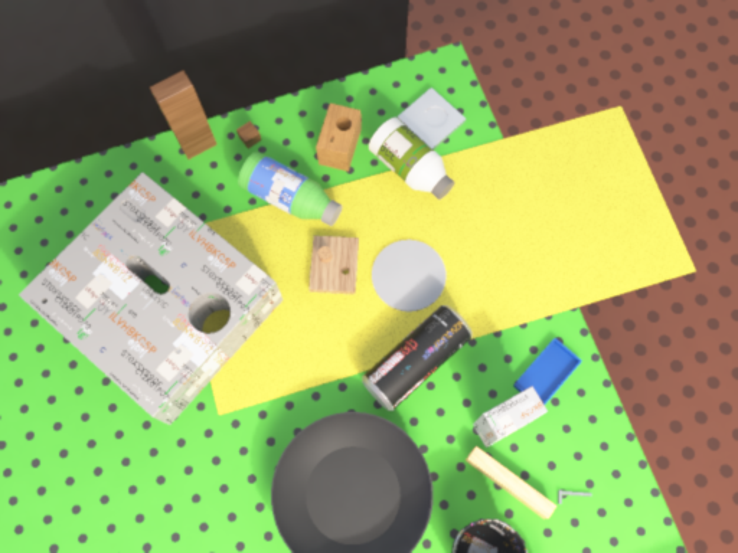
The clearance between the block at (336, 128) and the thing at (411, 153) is 21 mm.
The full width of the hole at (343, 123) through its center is 20 mm.
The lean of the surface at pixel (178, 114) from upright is 0°.
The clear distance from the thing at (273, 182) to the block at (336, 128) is 35 mm.
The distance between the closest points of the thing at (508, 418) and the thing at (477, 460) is 10 mm.
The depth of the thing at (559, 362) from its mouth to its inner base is 8 mm.
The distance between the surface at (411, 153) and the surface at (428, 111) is 104 mm.
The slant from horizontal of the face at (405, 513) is 42°.
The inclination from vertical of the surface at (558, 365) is 90°.
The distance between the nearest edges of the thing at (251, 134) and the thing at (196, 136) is 30 mm.
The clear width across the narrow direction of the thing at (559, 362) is 37 mm.
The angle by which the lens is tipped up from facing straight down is 17°.
